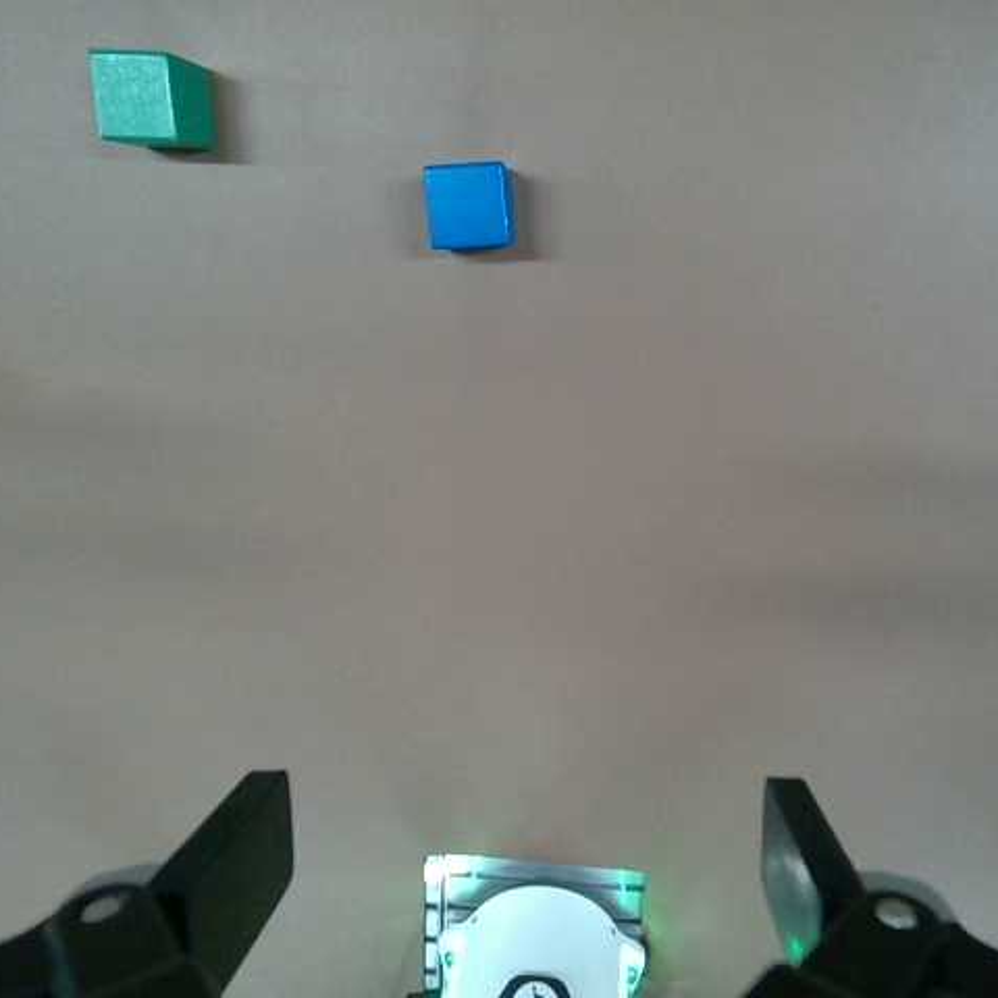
Estimate the camera's range to the deep-blue cube at pixel [470, 202]. (Unit: cm) Round it.

around 50 cm

For the gripper to line up with the deep-blue cube at pixel [470, 202], what vertical move in the gripper's frame is needed in cm? Round it.

21 cm up

Must the jaws be moved left so they line up with the deep-blue cube at pixel [470, 202]?

yep

